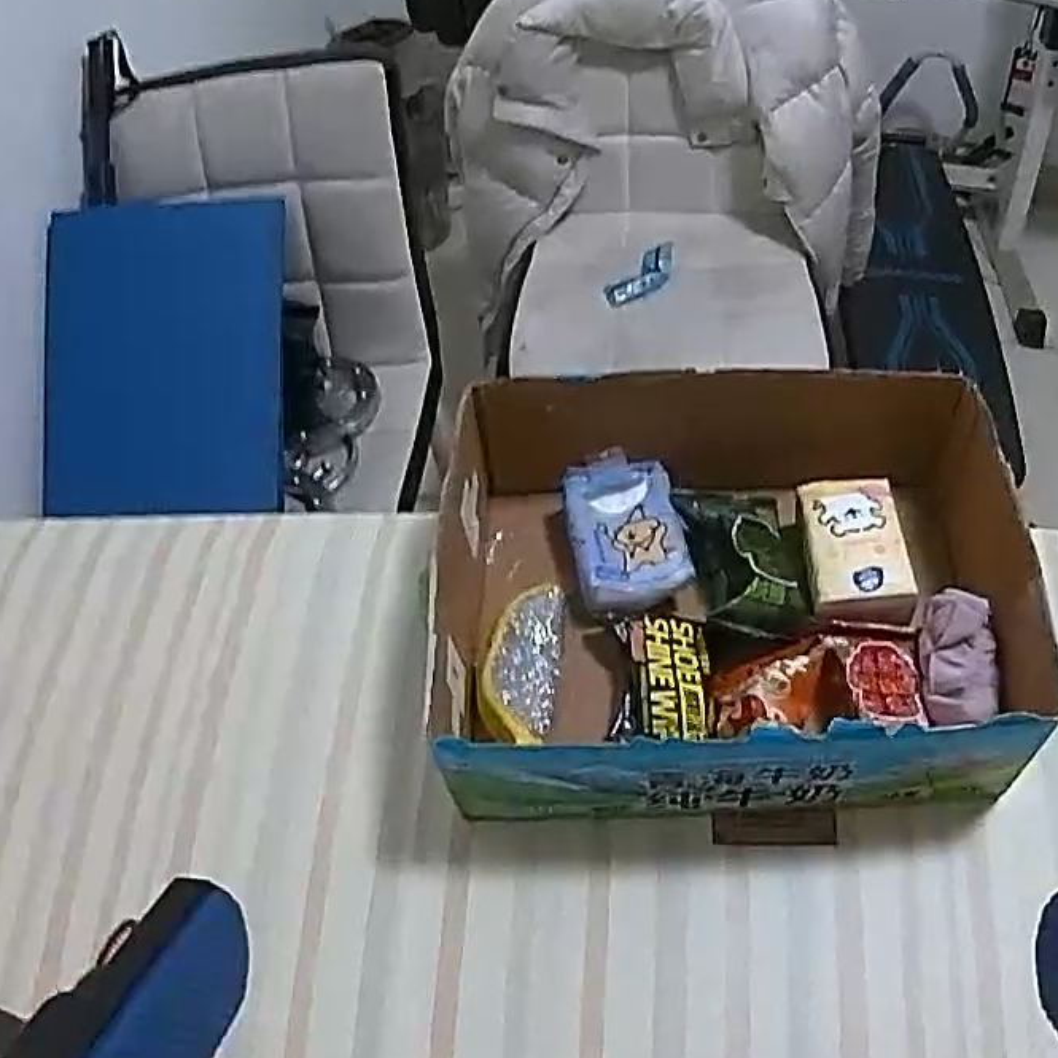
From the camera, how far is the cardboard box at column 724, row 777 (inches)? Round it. 20 in
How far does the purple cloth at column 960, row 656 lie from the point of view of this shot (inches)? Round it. 22 in
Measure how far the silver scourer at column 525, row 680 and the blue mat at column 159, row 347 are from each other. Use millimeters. 712 mm
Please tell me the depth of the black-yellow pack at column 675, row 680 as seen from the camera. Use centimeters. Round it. 57 cm
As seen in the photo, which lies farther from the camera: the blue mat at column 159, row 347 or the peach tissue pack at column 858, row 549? The blue mat
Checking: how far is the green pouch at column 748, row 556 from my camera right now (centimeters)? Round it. 60 cm
